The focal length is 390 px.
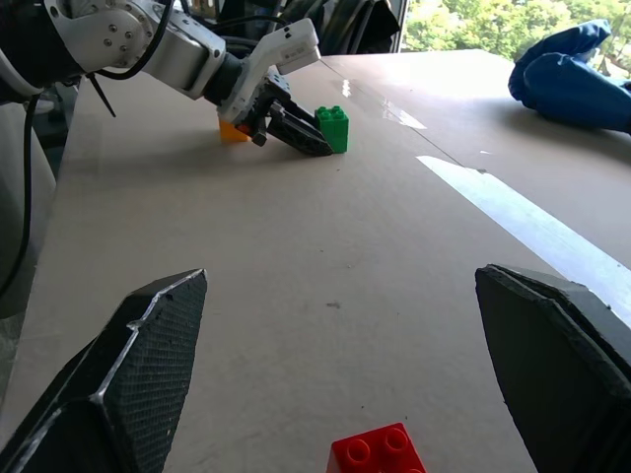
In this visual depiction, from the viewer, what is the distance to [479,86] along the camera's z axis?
2.068 ft

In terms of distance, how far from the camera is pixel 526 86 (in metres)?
0.518

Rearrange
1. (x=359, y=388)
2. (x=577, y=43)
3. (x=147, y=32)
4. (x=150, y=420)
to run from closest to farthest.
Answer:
(x=150, y=420)
(x=359, y=388)
(x=147, y=32)
(x=577, y=43)

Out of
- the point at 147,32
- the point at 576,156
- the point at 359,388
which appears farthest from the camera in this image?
the point at 576,156

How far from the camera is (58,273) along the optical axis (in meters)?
0.261

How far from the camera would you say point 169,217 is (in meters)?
0.314

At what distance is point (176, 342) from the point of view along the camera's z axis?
82 mm

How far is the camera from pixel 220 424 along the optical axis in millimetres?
188

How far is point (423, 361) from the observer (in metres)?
0.220

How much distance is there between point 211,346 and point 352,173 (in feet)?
0.733

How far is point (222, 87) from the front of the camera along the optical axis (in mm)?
361

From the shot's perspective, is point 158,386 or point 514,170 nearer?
point 158,386

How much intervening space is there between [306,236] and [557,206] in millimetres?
236

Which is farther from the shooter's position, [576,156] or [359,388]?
[576,156]

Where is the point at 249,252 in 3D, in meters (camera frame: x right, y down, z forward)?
(-0.042, 0.011, 0.284)

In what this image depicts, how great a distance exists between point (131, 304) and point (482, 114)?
554mm

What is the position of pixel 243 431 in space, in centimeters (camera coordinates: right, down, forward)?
(-3.1, 9.3, 18.6)

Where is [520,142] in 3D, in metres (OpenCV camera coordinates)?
(0.254, -0.114, 0.461)

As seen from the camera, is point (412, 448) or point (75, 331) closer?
point (412, 448)

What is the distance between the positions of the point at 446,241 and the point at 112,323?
275mm

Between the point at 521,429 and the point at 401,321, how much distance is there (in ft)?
0.539

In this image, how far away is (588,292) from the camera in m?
0.072

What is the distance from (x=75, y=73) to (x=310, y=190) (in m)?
0.220
